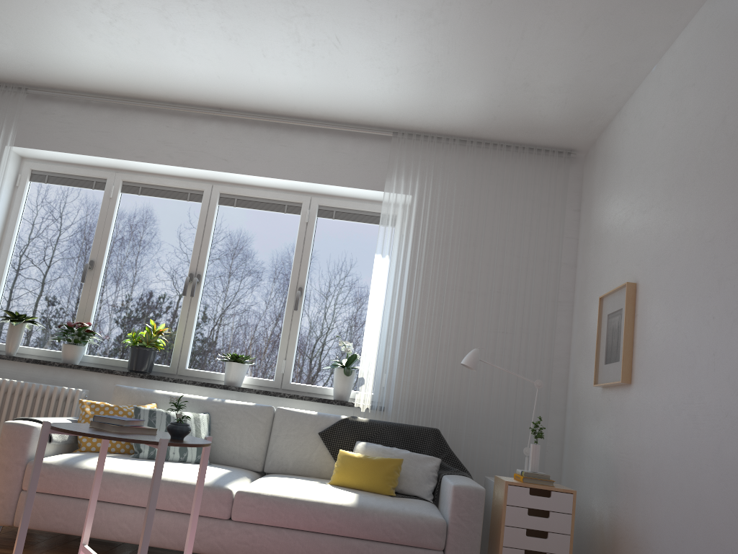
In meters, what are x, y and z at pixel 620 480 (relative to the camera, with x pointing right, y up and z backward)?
(1.26, -0.96, -3.19)

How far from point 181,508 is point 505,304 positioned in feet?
7.93

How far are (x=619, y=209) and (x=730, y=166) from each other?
1.24m

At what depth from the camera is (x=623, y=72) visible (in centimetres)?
355

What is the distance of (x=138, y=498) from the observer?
10.2 feet

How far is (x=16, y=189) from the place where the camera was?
193 inches

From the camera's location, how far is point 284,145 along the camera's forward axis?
15.4 feet

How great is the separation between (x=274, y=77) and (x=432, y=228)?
4.77 ft

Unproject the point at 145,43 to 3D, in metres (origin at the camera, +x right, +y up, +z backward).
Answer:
(-1.37, 1.50, -3.93)

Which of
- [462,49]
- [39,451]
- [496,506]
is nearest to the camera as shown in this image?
[39,451]

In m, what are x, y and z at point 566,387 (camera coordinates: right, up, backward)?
(1.33, -0.67, -4.32)

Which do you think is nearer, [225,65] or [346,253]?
[225,65]

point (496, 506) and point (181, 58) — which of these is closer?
point (496, 506)

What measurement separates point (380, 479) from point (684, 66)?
2564 millimetres

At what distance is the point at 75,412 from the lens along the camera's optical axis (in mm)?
4121

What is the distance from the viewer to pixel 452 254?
4444 mm

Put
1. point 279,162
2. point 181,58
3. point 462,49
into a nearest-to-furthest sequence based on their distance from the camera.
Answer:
1. point 462,49
2. point 181,58
3. point 279,162

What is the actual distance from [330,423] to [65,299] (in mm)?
2295

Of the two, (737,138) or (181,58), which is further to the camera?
(181,58)

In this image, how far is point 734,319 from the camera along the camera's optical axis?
233 centimetres

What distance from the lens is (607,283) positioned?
378 centimetres

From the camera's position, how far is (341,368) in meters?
4.41

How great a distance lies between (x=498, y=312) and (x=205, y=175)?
93.4 inches
